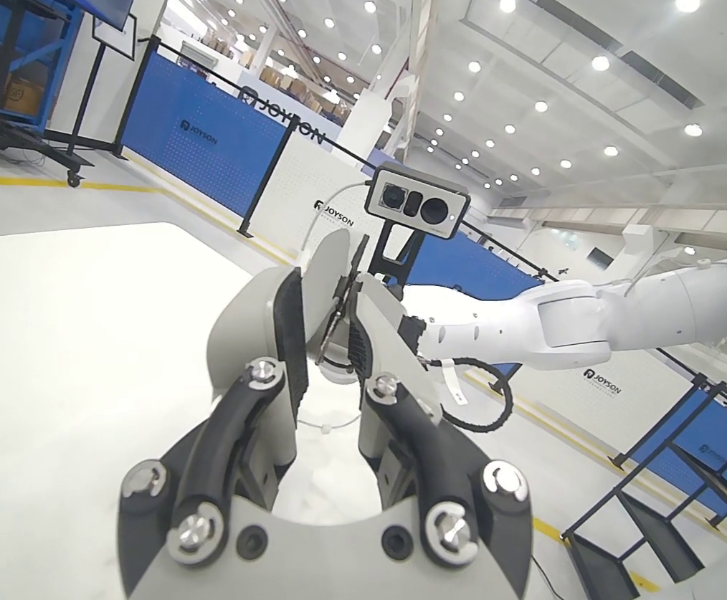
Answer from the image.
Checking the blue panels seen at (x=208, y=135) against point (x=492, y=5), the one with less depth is the blue panels seen at (x=208, y=135).
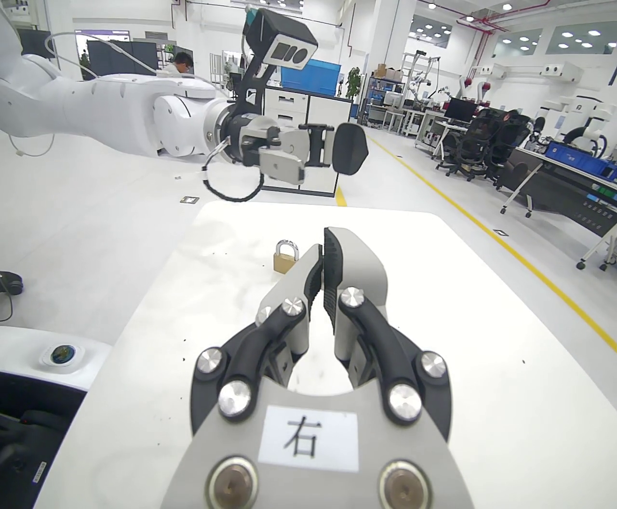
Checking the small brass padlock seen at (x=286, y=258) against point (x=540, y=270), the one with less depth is the small brass padlock seen at (x=286, y=258).
